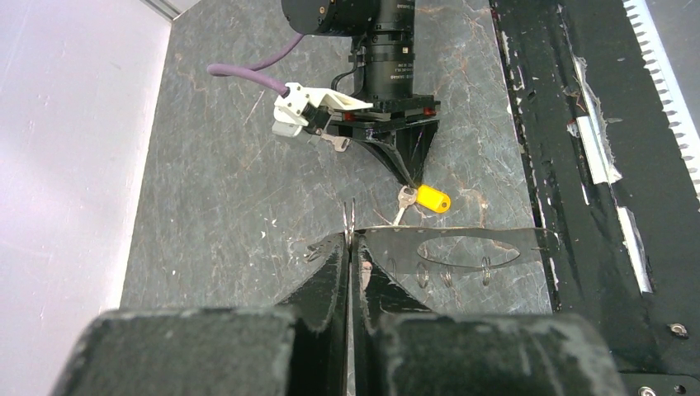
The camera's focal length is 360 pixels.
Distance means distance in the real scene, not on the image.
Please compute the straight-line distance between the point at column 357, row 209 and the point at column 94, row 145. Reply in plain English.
The straight-line distance between the point at column 357, row 209 and the point at column 94, row 145 is 58.5 cm.

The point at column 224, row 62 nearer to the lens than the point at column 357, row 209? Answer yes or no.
no

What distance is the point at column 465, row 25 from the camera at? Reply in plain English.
The distance from the camera to the point at column 465, row 25 is 43.9 cm.

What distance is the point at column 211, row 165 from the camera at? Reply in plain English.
Along the camera's viewing axis, the point at column 211, row 165 is 62.2 cm out.

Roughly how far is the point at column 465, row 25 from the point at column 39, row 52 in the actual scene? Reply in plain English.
Going straight from the point at column 465, row 25 to the point at column 39, row 52 covers 74.6 cm.

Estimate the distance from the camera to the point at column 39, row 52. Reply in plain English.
Seen from the camera, the point at column 39, row 52 lies at a depth of 64.8 cm.

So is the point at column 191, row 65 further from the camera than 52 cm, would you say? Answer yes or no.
yes

